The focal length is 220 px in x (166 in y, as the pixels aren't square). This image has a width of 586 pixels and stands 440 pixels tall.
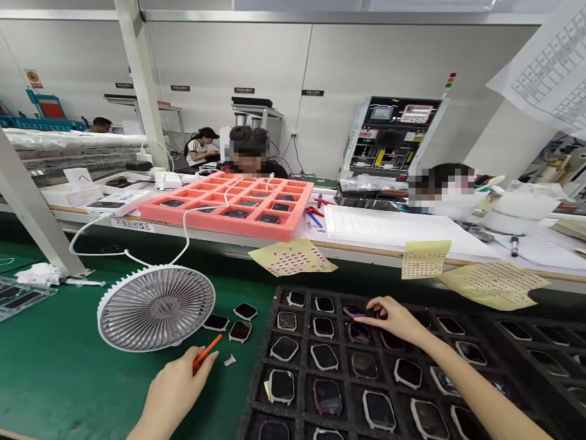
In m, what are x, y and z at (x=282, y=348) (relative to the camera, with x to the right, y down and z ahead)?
(-0.020, 0.306, 0.385)

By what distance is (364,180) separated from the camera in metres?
0.636

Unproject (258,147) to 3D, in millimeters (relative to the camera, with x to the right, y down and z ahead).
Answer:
(-156, -419, 973)

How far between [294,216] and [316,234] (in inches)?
2.52

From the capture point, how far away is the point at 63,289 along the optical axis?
0.471 metres

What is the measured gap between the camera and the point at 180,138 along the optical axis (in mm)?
3202

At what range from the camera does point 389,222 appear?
519 mm

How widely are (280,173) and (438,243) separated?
111.9 cm

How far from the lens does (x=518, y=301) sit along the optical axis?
450 mm

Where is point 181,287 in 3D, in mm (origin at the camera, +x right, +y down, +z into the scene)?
(-184, 148, 341)

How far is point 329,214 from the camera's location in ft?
1.757

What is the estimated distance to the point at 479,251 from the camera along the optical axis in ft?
1.430

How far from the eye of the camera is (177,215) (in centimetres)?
41.5

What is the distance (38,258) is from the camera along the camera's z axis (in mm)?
531

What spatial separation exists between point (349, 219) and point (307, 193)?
0.142m

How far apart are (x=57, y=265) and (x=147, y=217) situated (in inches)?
13.35

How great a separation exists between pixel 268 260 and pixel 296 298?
153 millimetres
